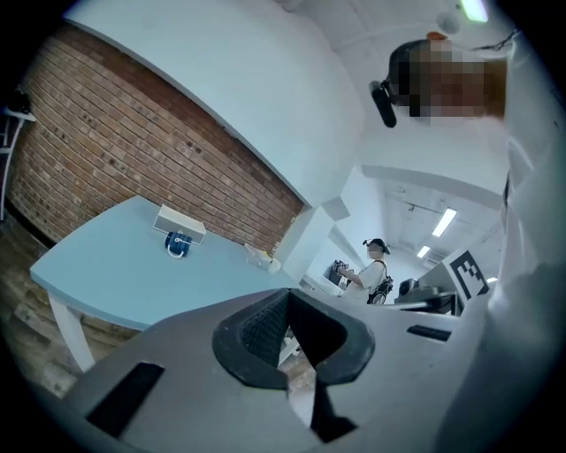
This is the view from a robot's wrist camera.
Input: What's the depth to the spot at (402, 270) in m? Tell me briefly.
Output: It's roughly 4.16 m from the lens.
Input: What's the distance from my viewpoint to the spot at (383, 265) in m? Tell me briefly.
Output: That's 1.28 m.
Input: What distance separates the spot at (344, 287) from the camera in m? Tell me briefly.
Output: Looks like 2.75 m.
